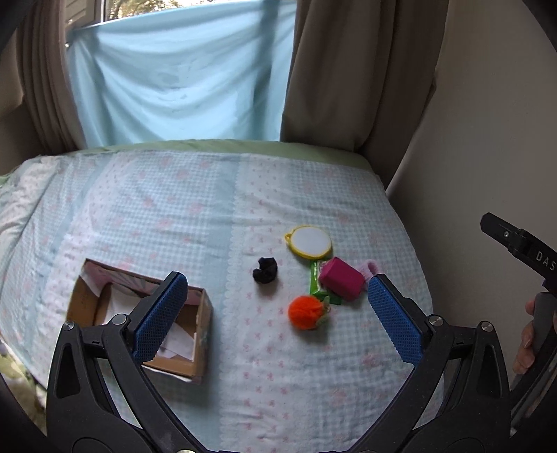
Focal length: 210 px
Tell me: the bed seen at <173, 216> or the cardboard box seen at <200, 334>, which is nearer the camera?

The cardboard box

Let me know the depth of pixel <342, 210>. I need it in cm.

Approximately 65 centimeters

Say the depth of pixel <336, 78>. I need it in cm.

Approximately 66 centimeters

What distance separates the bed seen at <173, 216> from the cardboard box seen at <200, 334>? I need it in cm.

Approximately 37 centimeters

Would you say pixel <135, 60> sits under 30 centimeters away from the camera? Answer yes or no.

No

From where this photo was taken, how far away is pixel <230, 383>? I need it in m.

Approximately 0.32 meters

